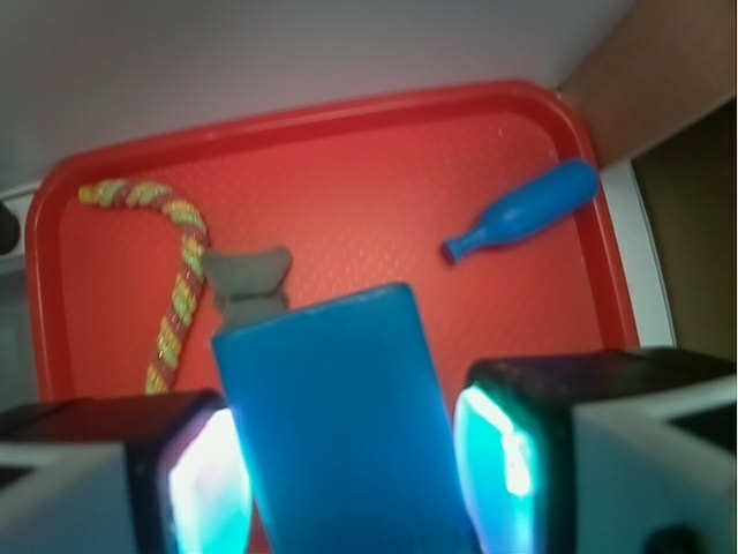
need distance the spot at (475, 319) to the blue bottle-shaped toy at (526, 212)
(in centimetres)
=> 7.9 cm
For this image, determine the depth of the grey plush toy at (248, 277). (in centimetres)
=> 24.3 cm
the blue bottle-shaped toy at (526, 212) further than 12 cm from cam
(Y/N)
=> Y
Estimate the distance that separates the grey plush toy at (248, 277) and the red tray at (346, 150). (in centimetres)
=> 11.9 cm
Find how much deeper the spot at (141, 239) is than the spot at (149, 59) in this image. (in centimetres)
=> 6.5 cm
Give an estimate of the distance between the spot at (449, 282) and the spot at (419, 261). (in centimetres)
=> 2.6 cm
